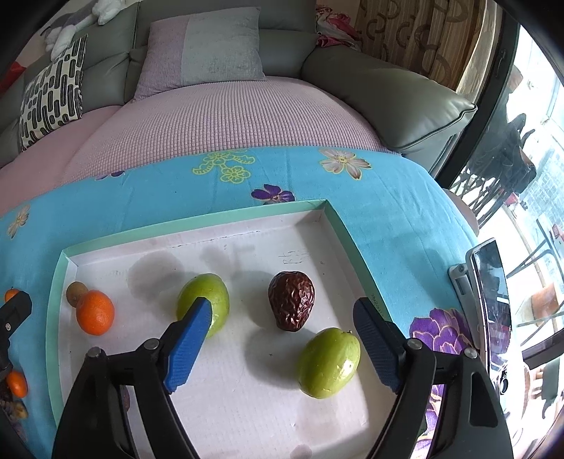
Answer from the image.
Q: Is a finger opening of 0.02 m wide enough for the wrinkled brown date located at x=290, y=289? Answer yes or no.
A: No
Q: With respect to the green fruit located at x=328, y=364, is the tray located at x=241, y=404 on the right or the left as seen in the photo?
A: Left
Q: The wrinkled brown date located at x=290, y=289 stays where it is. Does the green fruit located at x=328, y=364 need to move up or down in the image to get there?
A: Up
